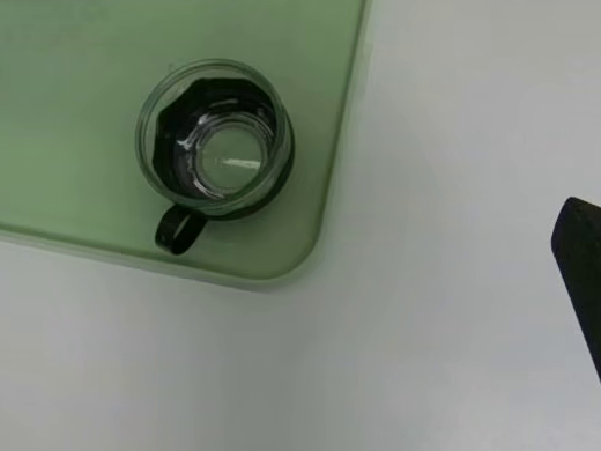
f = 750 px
How wide do my fingers need to spread to hold the cup at (213, 137)?
A) 0.046 metres
B) 0.078 metres
C) 0.027 metres
D) 0.133 metres
B
Give me the range from the camera to the cup at (213, 137).
A) 0.071 metres
B) 0.417 metres
C) 0.128 metres
D) 0.231 metres
B
